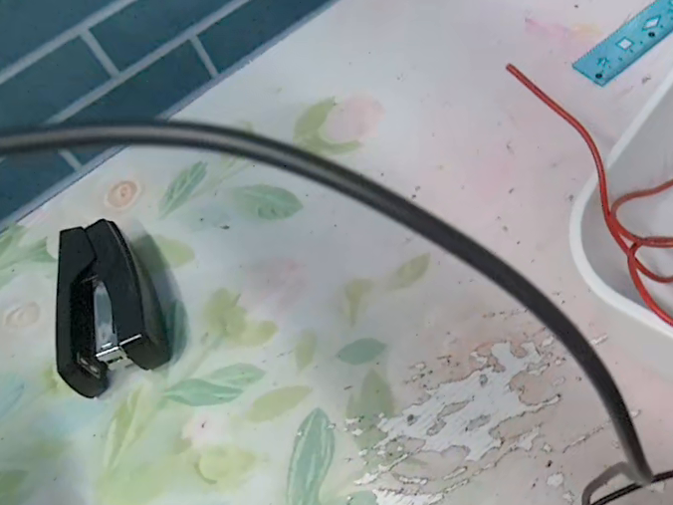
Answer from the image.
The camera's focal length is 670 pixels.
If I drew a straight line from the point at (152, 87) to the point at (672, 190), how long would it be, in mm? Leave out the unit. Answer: 420
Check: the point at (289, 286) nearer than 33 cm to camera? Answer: no
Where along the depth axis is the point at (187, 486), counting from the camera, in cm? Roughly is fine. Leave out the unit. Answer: 38
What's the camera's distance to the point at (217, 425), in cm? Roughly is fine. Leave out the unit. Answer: 39
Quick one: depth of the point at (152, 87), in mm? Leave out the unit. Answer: 623
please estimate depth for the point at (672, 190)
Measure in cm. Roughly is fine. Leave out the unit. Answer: 36
